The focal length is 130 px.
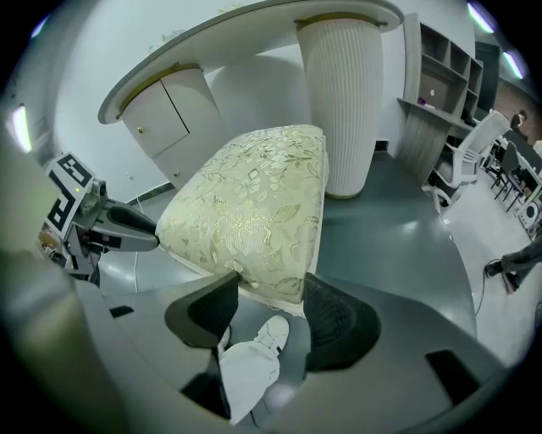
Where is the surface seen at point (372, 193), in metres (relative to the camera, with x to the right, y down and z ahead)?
(0.548, -0.115, 0.597)

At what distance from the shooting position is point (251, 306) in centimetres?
42.4

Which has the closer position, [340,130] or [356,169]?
[340,130]

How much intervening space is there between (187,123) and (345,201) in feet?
2.552

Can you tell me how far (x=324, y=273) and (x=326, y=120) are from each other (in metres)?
0.569

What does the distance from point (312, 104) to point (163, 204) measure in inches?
59.32

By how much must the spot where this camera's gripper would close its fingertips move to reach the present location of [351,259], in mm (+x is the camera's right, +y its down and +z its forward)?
(326, 130, 345)

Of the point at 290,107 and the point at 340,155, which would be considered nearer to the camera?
the point at 340,155

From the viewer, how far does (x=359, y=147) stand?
15.65 inches

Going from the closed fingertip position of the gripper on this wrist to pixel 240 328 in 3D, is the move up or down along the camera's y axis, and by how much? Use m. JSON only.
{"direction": "down", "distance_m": 0.377}

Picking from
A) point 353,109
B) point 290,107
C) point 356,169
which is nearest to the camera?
point 353,109

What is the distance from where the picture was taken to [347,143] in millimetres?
400

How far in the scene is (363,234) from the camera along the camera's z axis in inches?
19.44

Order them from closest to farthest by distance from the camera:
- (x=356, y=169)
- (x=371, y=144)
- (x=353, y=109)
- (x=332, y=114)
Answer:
(x=353, y=109) → (x=332, y=114) → (x=371, y=144) → (x=356, y=169)

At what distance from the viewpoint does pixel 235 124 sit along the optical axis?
0.753m

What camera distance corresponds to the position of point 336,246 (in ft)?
1.635

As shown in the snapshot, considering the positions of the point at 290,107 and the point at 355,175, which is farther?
the point at 290,107

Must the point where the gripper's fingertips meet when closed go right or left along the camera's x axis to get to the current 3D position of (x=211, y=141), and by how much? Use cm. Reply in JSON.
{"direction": "left", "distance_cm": 25.0}

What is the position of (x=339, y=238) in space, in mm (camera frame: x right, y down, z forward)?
(289, 105, 514)

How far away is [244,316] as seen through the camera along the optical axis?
15.92 inches

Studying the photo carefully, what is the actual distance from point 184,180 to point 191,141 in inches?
6.85

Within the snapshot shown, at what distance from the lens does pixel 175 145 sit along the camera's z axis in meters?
0.378

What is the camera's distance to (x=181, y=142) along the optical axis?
384mm

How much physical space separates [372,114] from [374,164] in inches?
22.19

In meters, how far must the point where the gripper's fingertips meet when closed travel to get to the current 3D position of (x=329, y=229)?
0.517

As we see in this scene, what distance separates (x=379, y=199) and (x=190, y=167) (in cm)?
93.0

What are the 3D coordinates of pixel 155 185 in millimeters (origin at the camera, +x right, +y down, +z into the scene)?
(-1368, -342, 1161)
